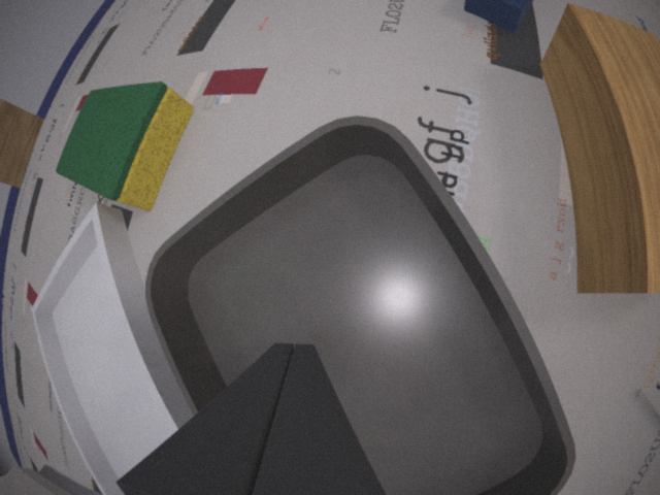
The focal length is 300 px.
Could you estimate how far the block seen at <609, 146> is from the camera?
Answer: about 66 mm
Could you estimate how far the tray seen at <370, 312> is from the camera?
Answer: about 112 mm
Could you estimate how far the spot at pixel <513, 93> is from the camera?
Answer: about 110 mm
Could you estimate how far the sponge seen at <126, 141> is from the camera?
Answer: about 124 mm
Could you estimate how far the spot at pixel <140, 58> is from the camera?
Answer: about 190 mm
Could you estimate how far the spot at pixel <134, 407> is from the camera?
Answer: about 138 mm
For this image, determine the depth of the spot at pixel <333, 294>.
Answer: about 117 mm
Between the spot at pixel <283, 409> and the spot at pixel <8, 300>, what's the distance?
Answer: about 460 mm
